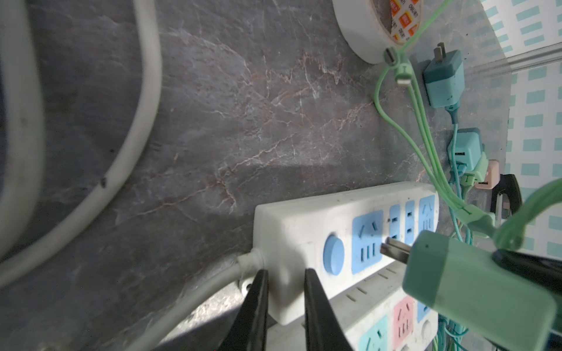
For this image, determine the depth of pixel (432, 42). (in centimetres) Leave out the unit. 23.7
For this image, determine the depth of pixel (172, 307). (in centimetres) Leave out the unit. 9.1
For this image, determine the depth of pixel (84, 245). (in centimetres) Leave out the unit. 7.3
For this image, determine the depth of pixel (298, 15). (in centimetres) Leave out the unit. 12.4
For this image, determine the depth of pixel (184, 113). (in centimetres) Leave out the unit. 9.0
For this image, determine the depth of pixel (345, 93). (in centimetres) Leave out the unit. 15.2
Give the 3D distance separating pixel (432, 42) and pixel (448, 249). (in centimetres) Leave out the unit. 24.8
